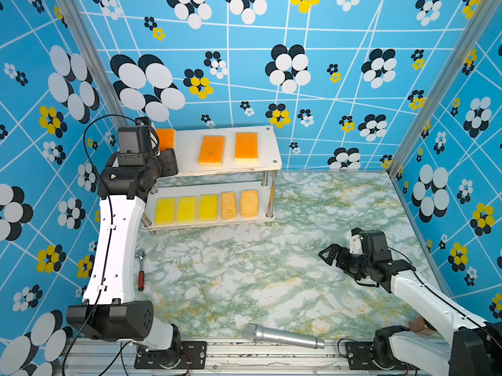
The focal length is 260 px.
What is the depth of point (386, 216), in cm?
106.2
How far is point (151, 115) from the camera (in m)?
1.044
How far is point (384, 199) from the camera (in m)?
1.119
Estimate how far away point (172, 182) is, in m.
1.190
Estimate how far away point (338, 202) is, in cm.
111.3
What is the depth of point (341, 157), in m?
1.212
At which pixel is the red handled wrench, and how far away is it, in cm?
(141, 273), 90.5 cm
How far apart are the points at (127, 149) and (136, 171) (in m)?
0.064
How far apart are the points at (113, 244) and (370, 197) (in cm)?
102.2
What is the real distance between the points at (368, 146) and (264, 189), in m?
0.516
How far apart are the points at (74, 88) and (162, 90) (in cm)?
27.8
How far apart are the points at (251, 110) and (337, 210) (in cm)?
54.5
